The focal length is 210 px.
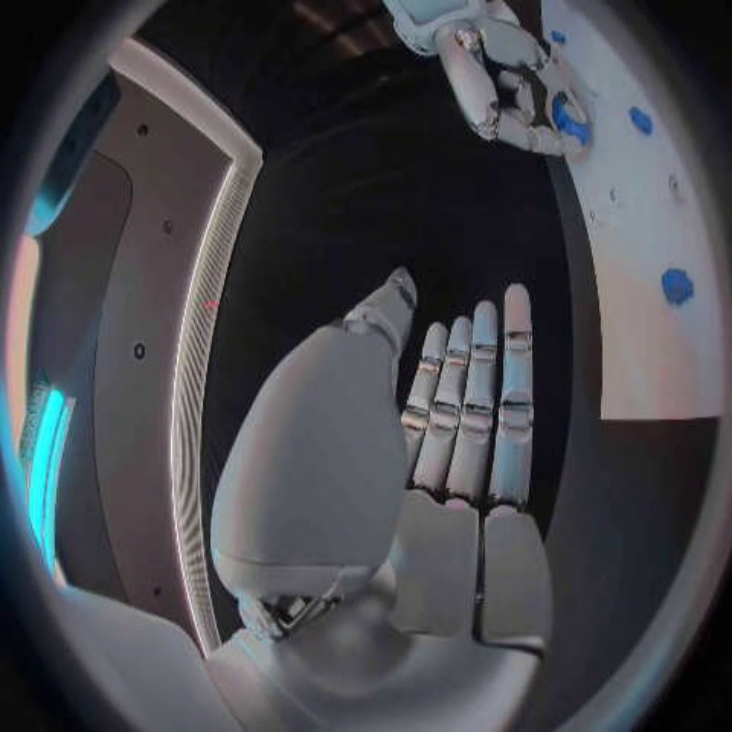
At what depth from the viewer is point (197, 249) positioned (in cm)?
92.0

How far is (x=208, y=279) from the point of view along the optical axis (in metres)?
0.99

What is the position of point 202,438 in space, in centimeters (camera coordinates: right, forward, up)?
(-98.3, 94.4, -33.8)

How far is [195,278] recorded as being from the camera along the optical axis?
0.93 meters

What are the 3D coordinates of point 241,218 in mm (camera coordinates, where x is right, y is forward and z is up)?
(-898, 1142, 828)

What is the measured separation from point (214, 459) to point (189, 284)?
816 mm

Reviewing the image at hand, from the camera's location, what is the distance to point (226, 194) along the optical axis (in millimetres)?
1029

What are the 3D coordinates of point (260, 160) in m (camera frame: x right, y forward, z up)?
(-0.882, 1.202, 1.321)

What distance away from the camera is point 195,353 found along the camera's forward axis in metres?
0.95

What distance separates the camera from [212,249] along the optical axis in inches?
39.32

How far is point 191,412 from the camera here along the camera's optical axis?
914mm

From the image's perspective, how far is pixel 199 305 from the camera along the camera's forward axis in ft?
3.13

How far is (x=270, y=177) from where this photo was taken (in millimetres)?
1096
